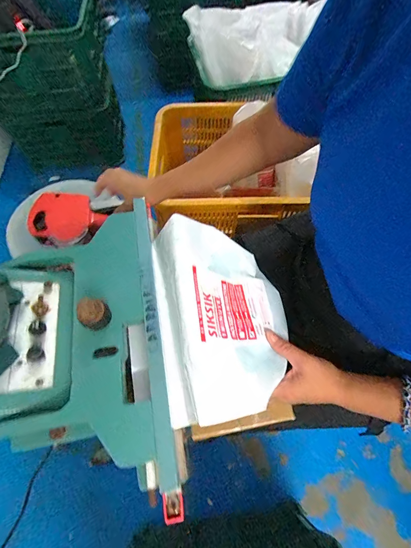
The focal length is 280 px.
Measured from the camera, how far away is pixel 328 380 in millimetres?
355

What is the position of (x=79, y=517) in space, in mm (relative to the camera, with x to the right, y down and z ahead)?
(-329, 637, 744)

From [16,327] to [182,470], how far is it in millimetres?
246

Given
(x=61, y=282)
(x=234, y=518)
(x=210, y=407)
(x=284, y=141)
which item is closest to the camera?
(x=210, y=407)

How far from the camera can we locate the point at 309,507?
0.830m

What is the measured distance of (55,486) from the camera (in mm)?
747

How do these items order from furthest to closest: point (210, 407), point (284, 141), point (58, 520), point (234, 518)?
point (234, 518), point (58, 520), point (284, 141), point (210, 407)

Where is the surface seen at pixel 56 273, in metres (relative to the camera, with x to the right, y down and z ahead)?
(-0.203, 0.000, 0.387)

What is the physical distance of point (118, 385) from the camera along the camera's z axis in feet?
1.006

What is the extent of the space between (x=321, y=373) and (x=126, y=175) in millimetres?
465

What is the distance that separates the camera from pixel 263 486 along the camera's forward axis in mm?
859

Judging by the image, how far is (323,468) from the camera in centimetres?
88.4

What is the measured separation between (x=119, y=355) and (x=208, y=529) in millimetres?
794

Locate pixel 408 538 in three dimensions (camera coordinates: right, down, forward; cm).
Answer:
(56.2, 73.2, 78.7)

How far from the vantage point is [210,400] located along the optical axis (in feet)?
0.959

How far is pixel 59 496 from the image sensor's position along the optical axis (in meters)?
0.742

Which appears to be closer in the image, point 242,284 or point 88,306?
point 88,306

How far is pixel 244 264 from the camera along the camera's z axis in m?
0.421

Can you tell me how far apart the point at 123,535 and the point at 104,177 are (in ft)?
2.982

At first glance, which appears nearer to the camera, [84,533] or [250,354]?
[250,354]

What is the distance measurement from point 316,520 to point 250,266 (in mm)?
851

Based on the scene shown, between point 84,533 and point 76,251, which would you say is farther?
point 84,533

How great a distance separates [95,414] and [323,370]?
0.269m
